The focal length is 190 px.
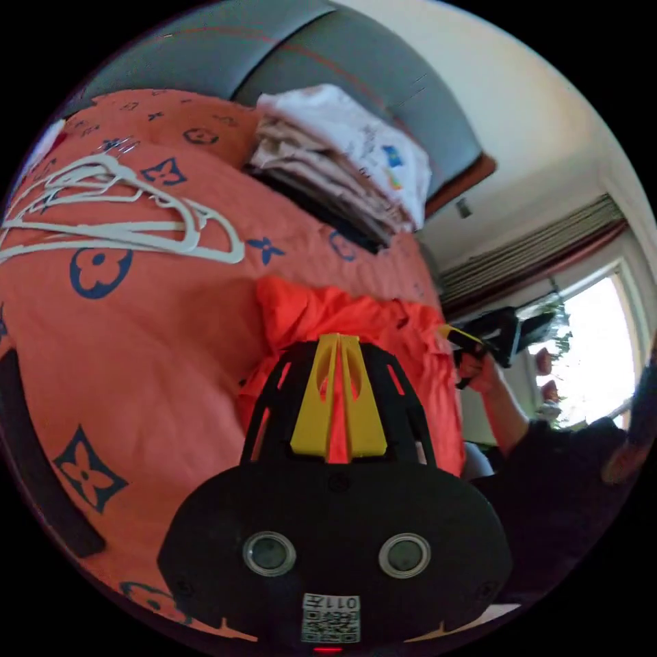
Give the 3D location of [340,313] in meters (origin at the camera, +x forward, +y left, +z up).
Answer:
(0.229, -0.012, 0.026)

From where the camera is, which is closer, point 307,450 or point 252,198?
point 307,450

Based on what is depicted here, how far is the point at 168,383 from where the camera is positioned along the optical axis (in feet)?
0.367

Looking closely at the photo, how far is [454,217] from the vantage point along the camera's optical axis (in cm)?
106.4

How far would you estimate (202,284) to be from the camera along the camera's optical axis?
0.499ft

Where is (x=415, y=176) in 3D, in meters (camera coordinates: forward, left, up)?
(0.331, -0.198, 0.368)

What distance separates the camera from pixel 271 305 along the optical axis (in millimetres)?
163

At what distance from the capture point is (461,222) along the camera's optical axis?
1.101m

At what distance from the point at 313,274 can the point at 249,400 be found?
18.9cm

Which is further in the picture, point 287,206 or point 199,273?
point 287,206

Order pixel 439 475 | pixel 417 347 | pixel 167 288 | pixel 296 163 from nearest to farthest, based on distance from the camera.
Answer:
pixel 439 475, pixel 167 288, pixel 296 163, pixel 417 347

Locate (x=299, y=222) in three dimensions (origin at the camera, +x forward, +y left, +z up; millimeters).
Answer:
(284, 51, 185)

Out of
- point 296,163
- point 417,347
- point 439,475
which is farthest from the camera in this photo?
point 417,347

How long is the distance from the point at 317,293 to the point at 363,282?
16.5 cm

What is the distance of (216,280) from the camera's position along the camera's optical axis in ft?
0.536

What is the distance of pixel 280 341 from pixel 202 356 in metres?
0.070

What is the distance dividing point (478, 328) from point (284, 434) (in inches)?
55.93

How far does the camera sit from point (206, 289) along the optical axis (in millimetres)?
154

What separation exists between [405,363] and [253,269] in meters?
0.303

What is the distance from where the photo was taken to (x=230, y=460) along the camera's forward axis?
124mm

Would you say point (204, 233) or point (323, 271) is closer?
point (204, 233)

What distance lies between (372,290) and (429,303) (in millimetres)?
363

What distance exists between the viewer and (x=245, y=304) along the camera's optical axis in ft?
0.589
